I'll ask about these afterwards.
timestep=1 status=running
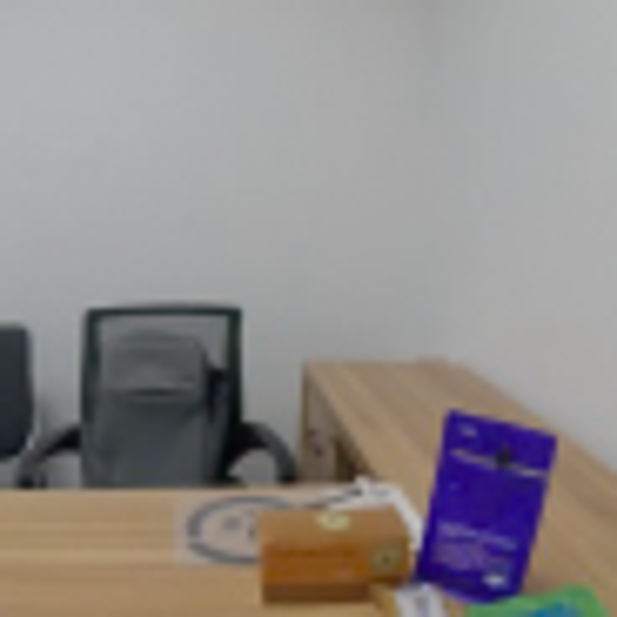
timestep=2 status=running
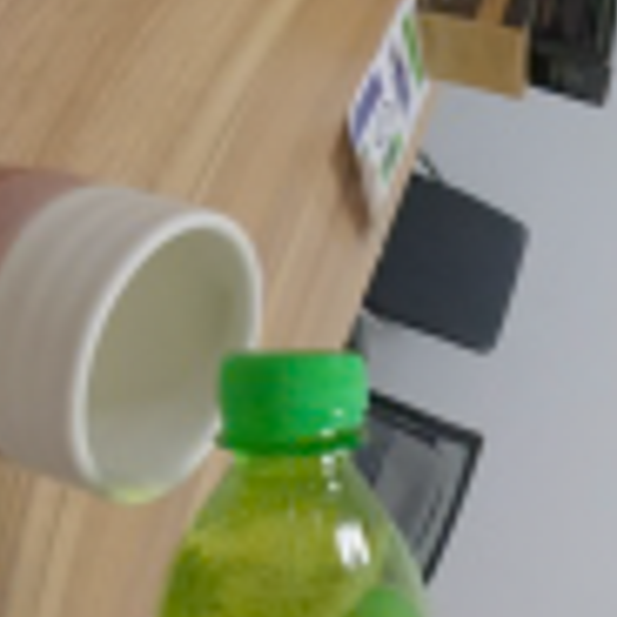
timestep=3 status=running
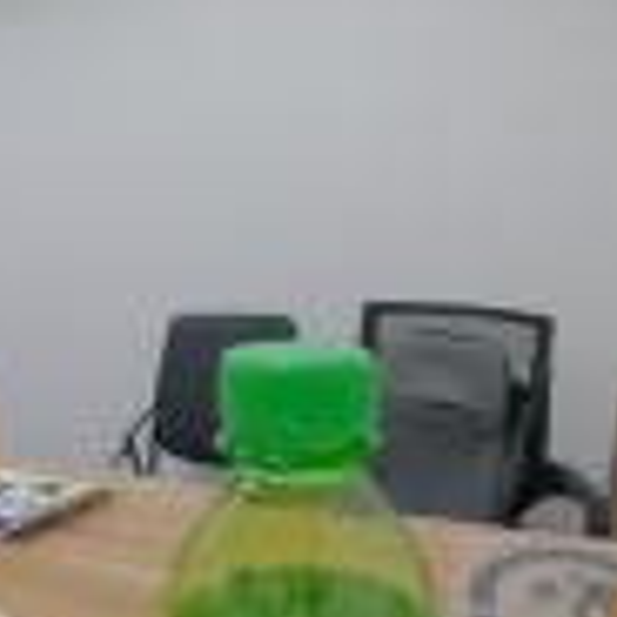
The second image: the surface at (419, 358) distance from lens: 1.53 meters.
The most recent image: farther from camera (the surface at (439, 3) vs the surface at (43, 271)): The surface at (43, 271).
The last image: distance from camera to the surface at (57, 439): 1.87 meters.
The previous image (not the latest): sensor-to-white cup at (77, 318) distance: 0.10 meters.
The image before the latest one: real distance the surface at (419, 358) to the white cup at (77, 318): 1.47 meters.
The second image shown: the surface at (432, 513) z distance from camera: 1.03 meters.
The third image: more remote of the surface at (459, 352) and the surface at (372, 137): The surface at (372, 137).
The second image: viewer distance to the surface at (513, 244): 1.34 meters.
